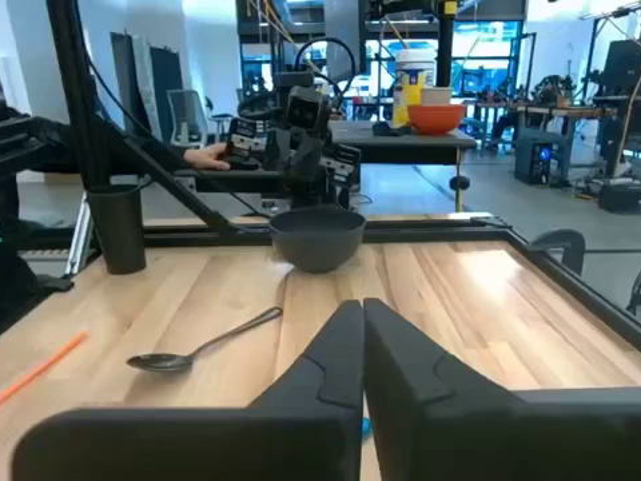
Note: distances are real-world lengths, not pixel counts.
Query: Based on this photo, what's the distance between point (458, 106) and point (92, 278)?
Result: Straight line: 904 mm.
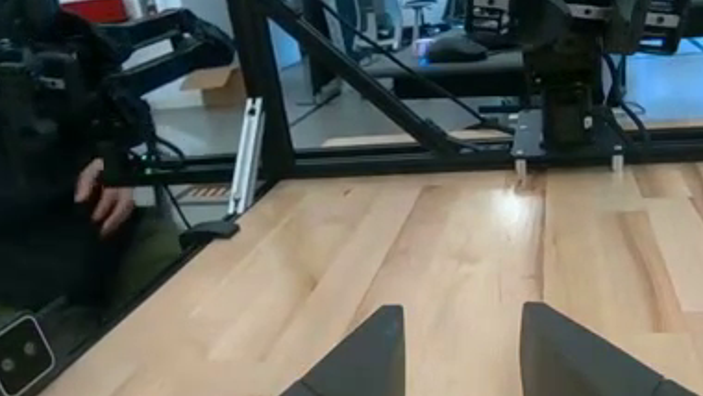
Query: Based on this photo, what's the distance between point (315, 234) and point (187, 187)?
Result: Straight line: 298 mm.
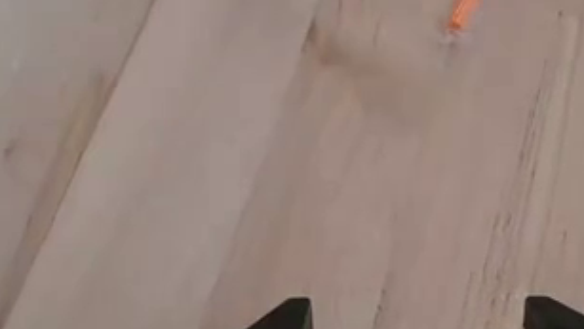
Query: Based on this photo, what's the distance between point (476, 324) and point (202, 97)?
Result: Straight line: 109 mm.
